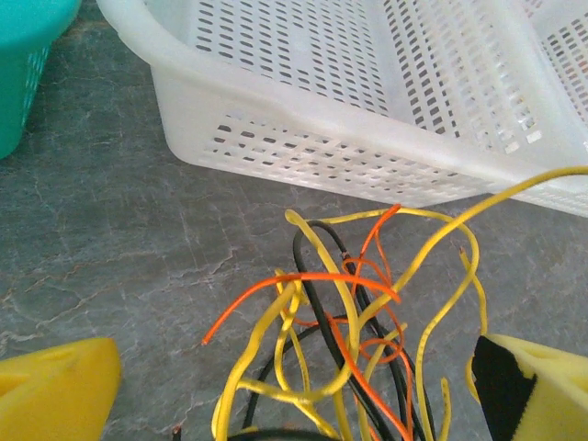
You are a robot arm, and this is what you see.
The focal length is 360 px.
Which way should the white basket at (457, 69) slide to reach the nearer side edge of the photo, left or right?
Right

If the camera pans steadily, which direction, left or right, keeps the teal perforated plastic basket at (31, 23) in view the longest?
Left

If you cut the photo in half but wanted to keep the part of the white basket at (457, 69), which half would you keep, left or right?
Right

